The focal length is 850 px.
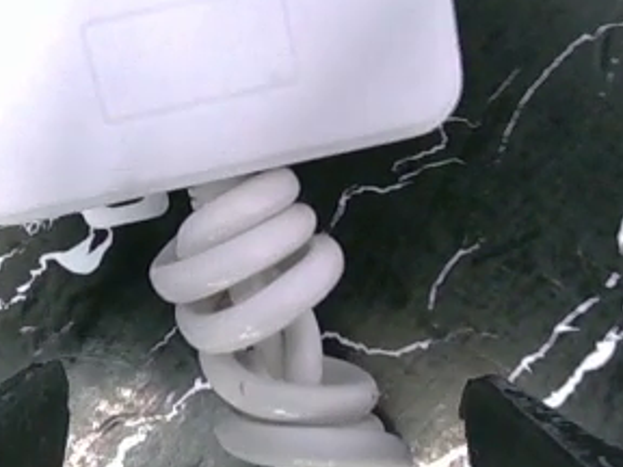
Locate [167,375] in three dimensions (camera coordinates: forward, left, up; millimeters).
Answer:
(166, 29, -28)

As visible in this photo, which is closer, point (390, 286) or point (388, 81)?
point (388, 81)

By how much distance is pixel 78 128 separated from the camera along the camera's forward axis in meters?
0.12

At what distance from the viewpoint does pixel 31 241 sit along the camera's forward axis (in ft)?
0.51

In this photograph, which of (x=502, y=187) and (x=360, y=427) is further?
(x=502, y=187)

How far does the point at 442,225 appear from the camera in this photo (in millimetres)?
167

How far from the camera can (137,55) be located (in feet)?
0.40

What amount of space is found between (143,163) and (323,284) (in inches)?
1.39

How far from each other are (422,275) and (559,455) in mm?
68

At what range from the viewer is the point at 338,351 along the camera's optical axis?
0.559ft

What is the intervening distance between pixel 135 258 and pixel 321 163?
0.04 meters

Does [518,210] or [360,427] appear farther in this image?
[518,210]

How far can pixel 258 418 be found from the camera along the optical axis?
0.470 ft

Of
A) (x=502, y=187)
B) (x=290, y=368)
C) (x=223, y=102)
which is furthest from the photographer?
(x=502, y=187)

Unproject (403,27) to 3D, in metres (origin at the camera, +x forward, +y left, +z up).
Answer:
(0.125, -0.013, 0.030)

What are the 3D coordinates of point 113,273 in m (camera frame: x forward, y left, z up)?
(0.159, 0.038, -0.008)

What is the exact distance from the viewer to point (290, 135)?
128mm

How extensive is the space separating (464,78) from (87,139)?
7.3 centimetres

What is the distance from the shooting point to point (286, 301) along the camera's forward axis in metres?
0.14

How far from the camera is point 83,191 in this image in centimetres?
12.6

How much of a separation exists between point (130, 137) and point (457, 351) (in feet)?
0.28

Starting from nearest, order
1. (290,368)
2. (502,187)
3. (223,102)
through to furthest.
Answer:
(223,102), (290,368), (502,187)
